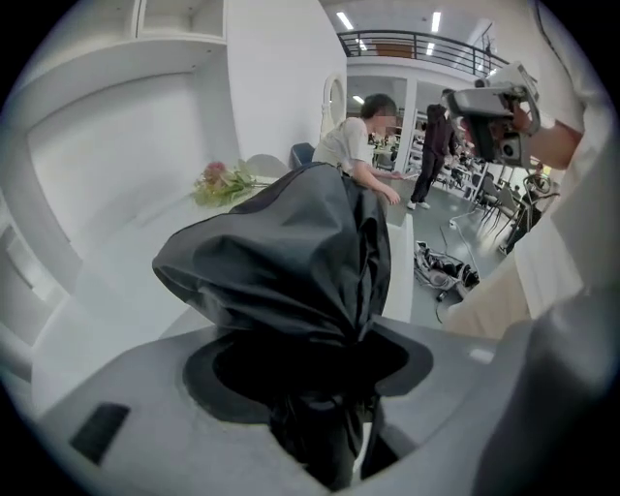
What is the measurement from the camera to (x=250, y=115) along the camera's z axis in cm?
62.6

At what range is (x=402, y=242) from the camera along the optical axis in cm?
28.8

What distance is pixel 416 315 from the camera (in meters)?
0.760

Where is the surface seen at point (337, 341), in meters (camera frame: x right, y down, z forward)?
(0.016, 0.057, 0.076)

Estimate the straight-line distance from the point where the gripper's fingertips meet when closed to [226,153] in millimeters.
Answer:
669

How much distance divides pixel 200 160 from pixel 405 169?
13.392ft

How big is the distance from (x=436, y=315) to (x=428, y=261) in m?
0.431

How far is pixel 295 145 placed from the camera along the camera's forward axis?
3.427 ft

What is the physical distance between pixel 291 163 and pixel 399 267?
1138 millimetres

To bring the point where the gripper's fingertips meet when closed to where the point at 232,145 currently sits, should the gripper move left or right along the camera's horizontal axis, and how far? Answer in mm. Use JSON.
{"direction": "left", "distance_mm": 301}

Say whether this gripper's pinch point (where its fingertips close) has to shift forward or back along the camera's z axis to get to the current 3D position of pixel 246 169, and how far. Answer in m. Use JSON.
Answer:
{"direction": "forward", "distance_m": 0.225}

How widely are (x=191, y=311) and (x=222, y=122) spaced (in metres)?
0.630

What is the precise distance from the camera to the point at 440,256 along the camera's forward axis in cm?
100.5

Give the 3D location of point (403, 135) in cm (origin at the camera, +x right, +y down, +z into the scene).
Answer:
(215.4, -253.3, 253.6)

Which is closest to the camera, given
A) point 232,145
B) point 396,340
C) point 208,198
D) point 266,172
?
point 396,340

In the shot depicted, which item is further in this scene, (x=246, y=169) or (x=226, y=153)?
(x=226, y=153)

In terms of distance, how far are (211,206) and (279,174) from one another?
66.4cm

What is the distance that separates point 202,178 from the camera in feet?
1.001

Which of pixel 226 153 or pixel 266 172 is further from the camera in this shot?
pixel 266 172

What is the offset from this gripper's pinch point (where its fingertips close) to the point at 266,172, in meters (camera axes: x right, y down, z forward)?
(-0.267, -0.492, 0.704)

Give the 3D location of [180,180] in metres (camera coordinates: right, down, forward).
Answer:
(-0.543, -0.273, 0.467)

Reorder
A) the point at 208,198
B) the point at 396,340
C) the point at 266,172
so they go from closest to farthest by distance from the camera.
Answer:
the point at 396,340, the point at 208,198, the point at 266,172

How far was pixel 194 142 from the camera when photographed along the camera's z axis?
451 mm

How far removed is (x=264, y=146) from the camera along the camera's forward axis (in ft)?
2.670

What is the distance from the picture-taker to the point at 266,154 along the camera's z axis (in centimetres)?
81.9

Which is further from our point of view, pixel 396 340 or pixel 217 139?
pixel 217 139

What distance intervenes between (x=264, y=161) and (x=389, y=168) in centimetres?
391.4
